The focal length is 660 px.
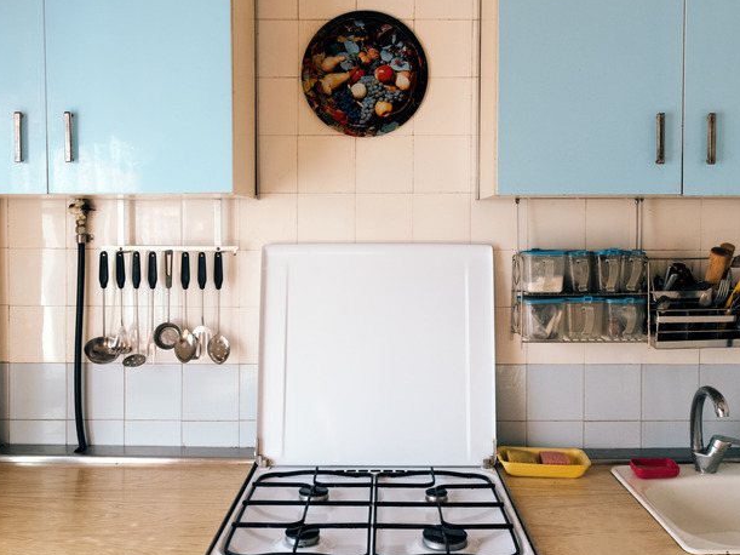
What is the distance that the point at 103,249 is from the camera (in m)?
1.97

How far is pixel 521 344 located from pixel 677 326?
435 millimetres

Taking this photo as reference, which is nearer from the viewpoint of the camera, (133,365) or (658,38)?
(658,38)

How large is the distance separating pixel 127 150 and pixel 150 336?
638mm

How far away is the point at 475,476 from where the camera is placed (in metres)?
1.81

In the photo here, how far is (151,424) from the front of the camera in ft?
6.59

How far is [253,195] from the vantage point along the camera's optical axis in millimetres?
1939

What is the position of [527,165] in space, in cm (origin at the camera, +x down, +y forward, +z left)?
(-28, 163, -39)

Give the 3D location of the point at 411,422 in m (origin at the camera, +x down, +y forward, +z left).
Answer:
(0.42, 1.90, -0.12)

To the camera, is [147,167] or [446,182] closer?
[147,167]

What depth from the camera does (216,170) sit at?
161cm

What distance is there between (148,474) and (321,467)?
0.49 meters

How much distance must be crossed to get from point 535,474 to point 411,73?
3.93 feet

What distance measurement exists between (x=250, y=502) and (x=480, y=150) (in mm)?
1170

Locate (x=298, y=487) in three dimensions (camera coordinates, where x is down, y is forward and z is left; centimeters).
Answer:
(56, 175, 19)

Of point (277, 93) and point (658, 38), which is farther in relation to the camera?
point (277, 93)

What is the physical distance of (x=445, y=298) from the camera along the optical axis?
193 cm

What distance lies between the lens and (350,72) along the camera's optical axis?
76.2 inches

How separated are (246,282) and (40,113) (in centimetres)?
72

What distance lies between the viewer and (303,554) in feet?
4.55

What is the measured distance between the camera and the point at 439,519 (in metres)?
1.56
